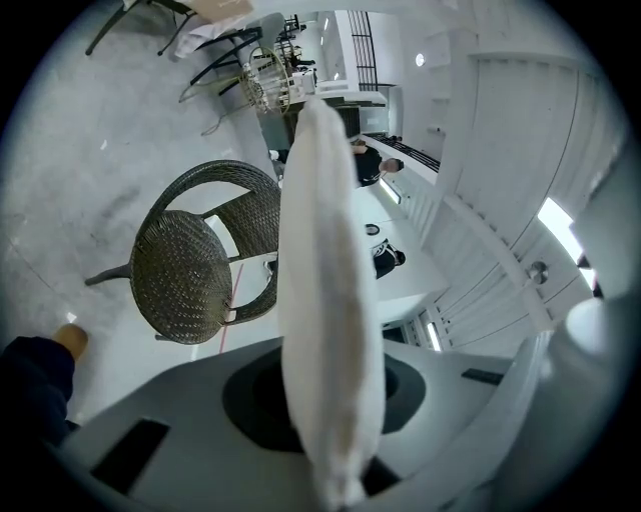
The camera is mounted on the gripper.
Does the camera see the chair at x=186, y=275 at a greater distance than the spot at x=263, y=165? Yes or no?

No.

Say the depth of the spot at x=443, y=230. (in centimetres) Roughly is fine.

199cm.

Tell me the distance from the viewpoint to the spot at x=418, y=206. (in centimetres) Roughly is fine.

258cm.

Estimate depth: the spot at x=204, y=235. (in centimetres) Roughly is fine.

43cm.

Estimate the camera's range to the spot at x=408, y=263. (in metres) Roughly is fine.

2.35m.

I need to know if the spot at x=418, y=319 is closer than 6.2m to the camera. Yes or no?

Yes.

